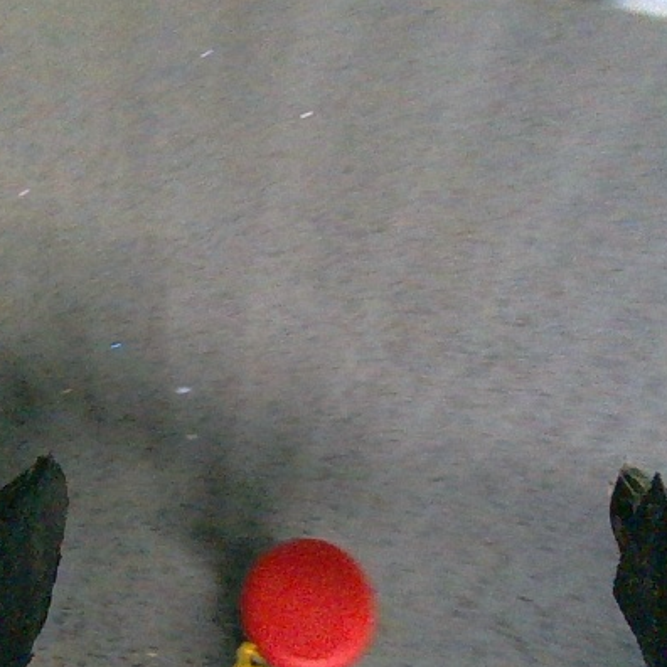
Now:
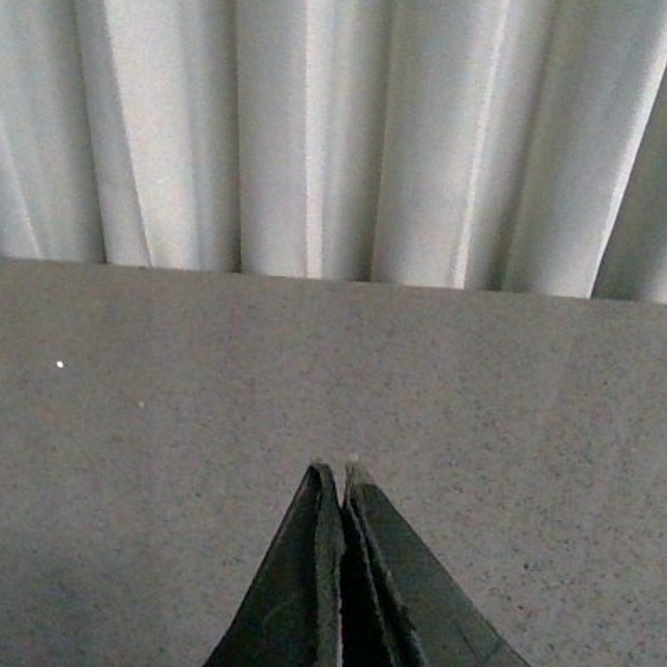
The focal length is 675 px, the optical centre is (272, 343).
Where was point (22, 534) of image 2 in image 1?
[189, 251]
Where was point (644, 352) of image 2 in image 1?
out of view
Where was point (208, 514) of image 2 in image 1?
[396, 258]
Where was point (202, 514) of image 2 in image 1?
[390, 257]
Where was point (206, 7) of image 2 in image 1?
out of view
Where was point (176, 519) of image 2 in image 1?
[360, 258]
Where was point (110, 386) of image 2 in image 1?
[270, 89]
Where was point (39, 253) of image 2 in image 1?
out of view
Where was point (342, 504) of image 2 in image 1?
on the gripper
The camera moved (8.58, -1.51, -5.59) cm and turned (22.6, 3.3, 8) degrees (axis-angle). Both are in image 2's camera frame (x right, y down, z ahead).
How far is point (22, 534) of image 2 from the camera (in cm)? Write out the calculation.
In image 1: (189, 251)
Lens distortion: small
Without the rotation = (189, 251) rotated by (-22.6, -3.3, -8) degrees = (153, 537)
Shift in x = 153 - 22 = 131 px
Pixels from centre = 153 - 272 = -119 px
Depth = (focal length × move right - pixels from centre × move ahead) / shift = (675 × 8.58 - (-119) × (-5.59)) / 131 = (5791.5 - 665.21) / 131 = 5126.29 / 131 = 39.1 cm
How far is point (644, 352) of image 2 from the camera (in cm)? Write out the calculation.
In image 1: out of view, so can't triangulate
Estimated depth ≈ 56.3 cm
